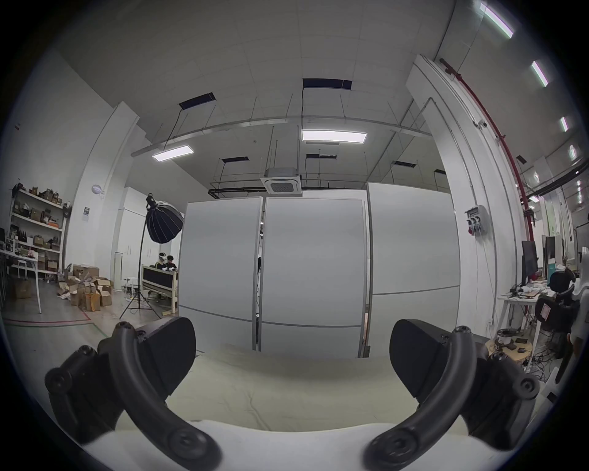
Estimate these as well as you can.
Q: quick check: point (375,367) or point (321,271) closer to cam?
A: Point (375,367).
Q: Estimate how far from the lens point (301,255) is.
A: Roughly 160 cm.
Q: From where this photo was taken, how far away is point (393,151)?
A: Roughly 512 cm.
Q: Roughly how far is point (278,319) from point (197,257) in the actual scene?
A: Roughly 107 cm.
